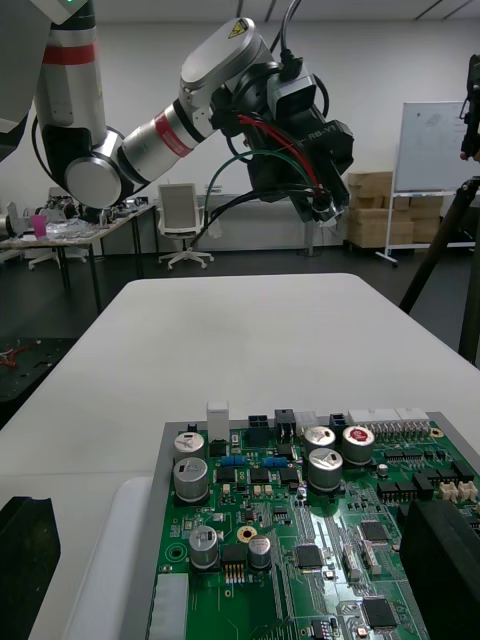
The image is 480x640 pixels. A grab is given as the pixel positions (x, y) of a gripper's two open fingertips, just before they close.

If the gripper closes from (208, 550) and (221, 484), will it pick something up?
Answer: No

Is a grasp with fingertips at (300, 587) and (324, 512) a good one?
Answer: No

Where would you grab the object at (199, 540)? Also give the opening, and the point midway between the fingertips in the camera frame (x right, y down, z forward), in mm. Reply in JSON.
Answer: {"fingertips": [[220, 600], [228, 518]], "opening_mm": 39, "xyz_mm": [-4, 102, 170]}

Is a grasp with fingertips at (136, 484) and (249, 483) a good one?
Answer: Yes

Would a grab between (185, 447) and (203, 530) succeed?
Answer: No

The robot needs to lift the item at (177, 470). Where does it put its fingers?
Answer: [[153, 492], [229, 482]]

